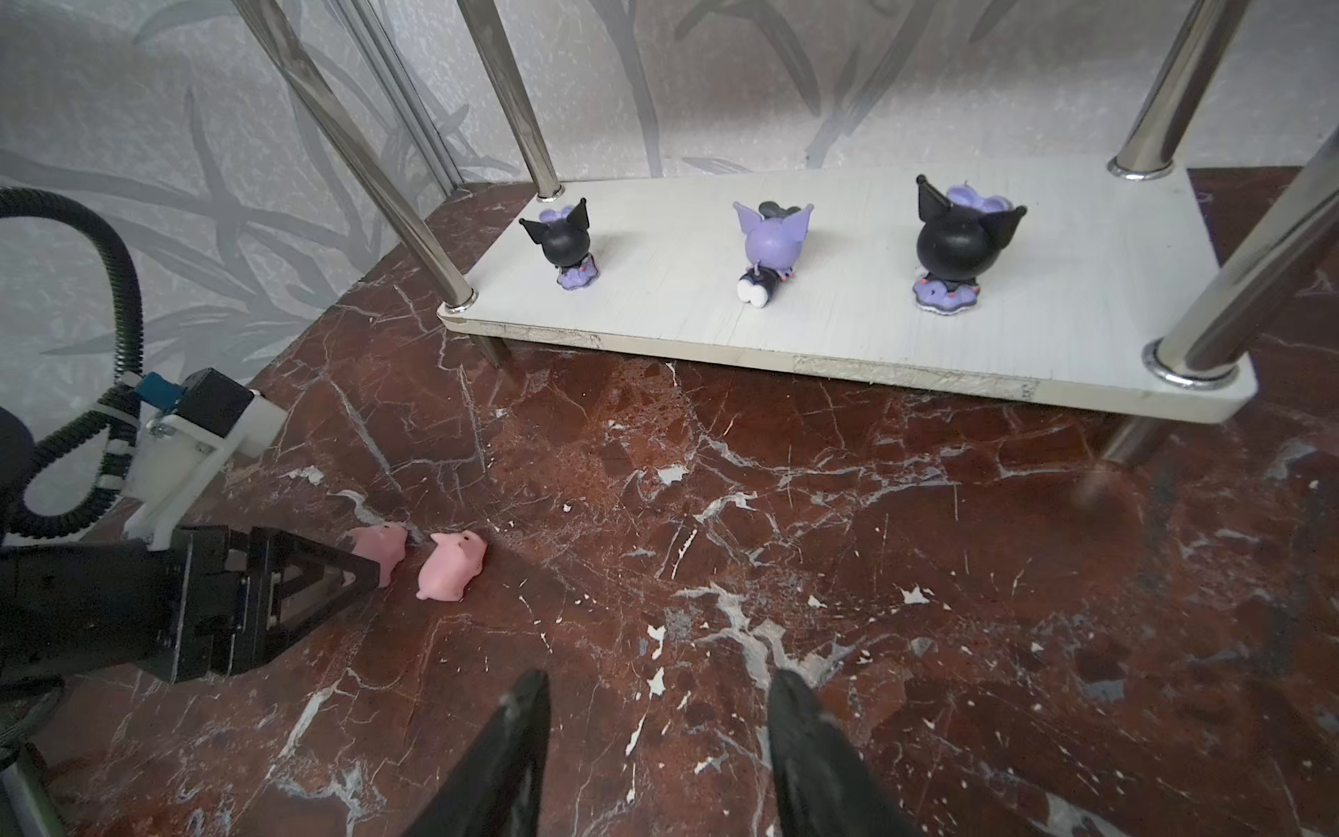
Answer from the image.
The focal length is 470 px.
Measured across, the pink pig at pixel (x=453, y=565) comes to 1.3 in.
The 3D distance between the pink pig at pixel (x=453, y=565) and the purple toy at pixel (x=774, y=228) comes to 11.2 in.
